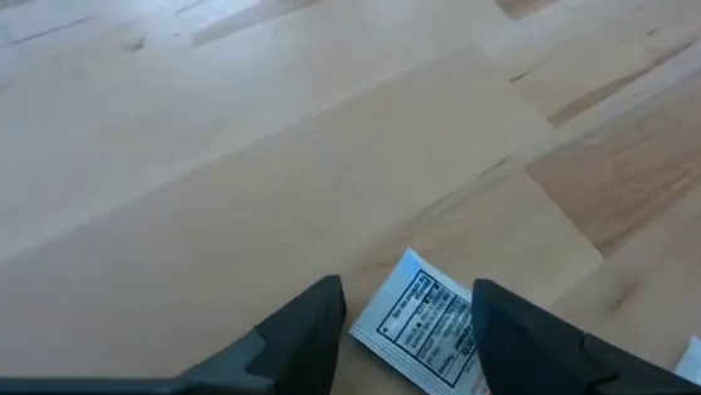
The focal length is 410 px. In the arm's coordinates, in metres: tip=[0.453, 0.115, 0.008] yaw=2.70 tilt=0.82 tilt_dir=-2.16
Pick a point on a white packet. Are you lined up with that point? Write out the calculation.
White packet: at (412, 327)
Spot straight below the gripper: (404, 311)
Error right in the picture ≈ 0.002 m
Error up in the picture ≈ -0.005 m
Picture right, in the arm's axes = (cos(yaw), sin(yaw)) = (cos(2.70), sin(2.70)) = (-0.904, 0.427)
Picture up, in the arm's axes = (-sin(yaw), cos(yaw)) = (-0.427, -0.904)
Move = error right * picture right + error up * picture up = 0.002 * (-0.904, 0.427) + (-0.005) * (-0.427, -0.904) = (0.000, 0.005) m
Goal = tip + move = (0.453, 0.115) + (0.000, 0.005) = (0.453, 0.120) m
Length of the move = sqrt(0.000^2 + 0.005^2) = 0.005 m
Lined up (within 0.02 m)? 0.005 < 0.02, so yes
